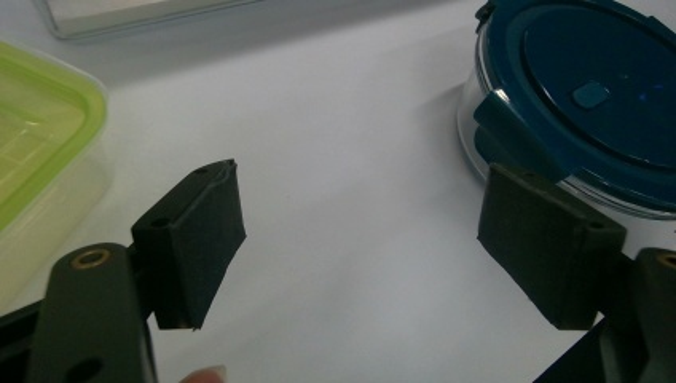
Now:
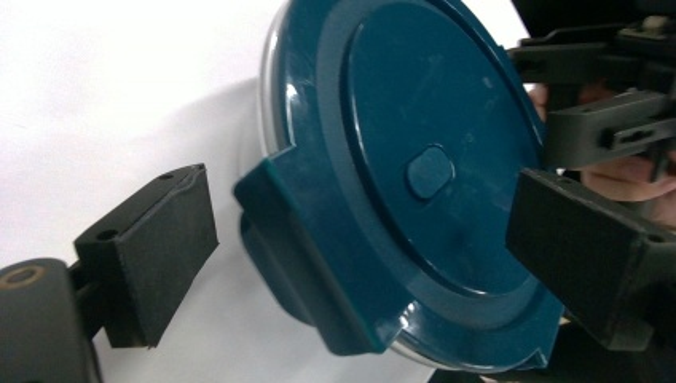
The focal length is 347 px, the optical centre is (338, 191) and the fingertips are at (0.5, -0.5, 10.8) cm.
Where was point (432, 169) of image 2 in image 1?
[592, 93]
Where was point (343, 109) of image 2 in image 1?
[525, 70]
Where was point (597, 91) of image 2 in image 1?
out of view
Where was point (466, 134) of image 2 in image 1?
[620, 74]
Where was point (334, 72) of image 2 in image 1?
[516, 54]
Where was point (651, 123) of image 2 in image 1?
out of view
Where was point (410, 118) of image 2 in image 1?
[571, 68]
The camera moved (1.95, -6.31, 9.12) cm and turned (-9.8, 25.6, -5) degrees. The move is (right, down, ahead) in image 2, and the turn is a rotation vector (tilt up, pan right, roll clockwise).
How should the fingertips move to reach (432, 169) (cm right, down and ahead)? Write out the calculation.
In image 1: (592, 93)
Lens distortion: small
Corrected for the turn = (592, 93) rotated by (9.8, -25.6, 5) degrees = (418, 64)
Parallax in y = 64 - 169 = -105 px
Pixels from centre = 64 - 191 = -127 px
Depth = (focal length × move down - pixels from centre × move ahead) / parallax = (347 × (-6.31) - (-127) × 9.12) / (-105) = (-2189.57 - (-1158.24)) / (-105) = -1031.33 / (-105) = 9.8 cm
Right of the camera = (x - centre x) × depth / focal length = (432 - 338) × 9.8 / 347 = 2.7 cm
Down from the camera = (y - centre y) × depth / focal length = (169 - 191) × 9.8 / 347 = -0.6 cm
Offset = (right, down, depth) - fingertips = (2.7, -0.6, 9.8) - (0.5, -0.5, 10.8) = (2.2, -0.1, -1.0) cm
If I closed now, would that point be between the fingertips? maybe
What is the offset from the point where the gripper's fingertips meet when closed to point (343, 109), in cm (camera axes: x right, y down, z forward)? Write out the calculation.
In image 1: (525, 70)
Lens distortion: small
Corrected for the turn = (525, 70) rotated by (9.8, -25.6, 5) degrees = (372, 29)
Parallax in y = 29 - 109 = -80 px
Pixels from centre = 29 - 191 = -162 px
Depth = (focal length × move down - pixels from centre × move ahead) / parallax = (347 × (-6.31) - (-162) × 9.12) / (-80) = (-2189.57 - (-1477.44)) / (-80) = -712.13 / (-80) = 8.9 cm
Right of the camera = (x - centre x) × depth / focal length = (343 - 338) × 8.9 / 347 = 0.1 cm
Down from the camera = (y - centre y) × depth / focal length = (109 - 191) × 8.9 / 347 = -2.1 cm
Offset = (right, down, depth) - fingertips = (0.1, -2.1, 8.9) - (0.5, -0.5, 10.8) = (-0.4, -1.6, -1.9) cm
If I closed now, would that point be between the fingertips? no
